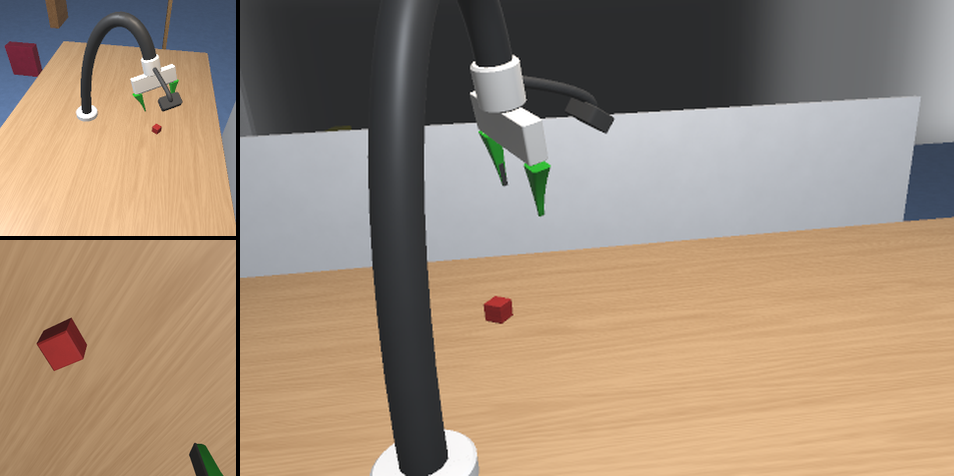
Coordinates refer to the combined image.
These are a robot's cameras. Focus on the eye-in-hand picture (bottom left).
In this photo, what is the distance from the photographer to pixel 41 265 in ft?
0.840

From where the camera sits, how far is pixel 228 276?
0.257 meters

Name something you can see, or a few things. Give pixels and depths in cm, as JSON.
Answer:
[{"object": "cube", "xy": [62, 344], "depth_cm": 25.8}]

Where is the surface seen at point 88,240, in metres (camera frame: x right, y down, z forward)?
(-0.022, -0.085, 0.247)

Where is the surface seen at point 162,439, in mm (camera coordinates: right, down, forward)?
(41, 78, 335)

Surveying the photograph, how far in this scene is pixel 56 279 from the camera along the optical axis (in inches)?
10.29

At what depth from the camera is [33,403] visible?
0.321m

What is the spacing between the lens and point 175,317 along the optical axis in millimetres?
274

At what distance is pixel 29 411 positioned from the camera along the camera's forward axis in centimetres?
32.7

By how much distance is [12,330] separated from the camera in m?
0.284

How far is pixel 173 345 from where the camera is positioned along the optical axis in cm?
28.6
